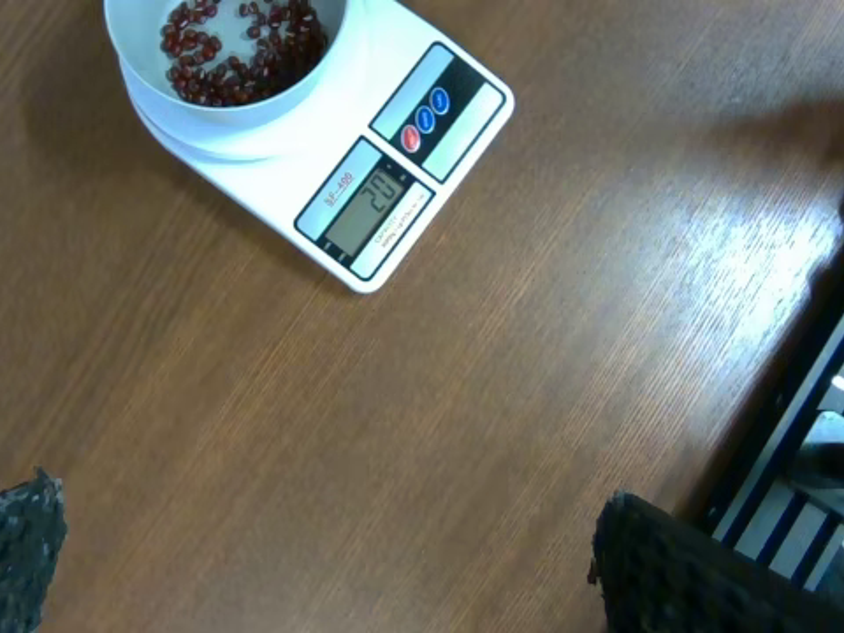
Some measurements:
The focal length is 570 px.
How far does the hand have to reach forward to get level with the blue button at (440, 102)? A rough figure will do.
Roughly 29 cm.
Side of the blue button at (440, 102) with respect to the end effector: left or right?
Right.
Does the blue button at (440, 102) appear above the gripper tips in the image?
Yes.
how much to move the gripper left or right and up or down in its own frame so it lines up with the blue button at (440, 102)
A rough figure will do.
Right 6 cm, then up 4 cm.
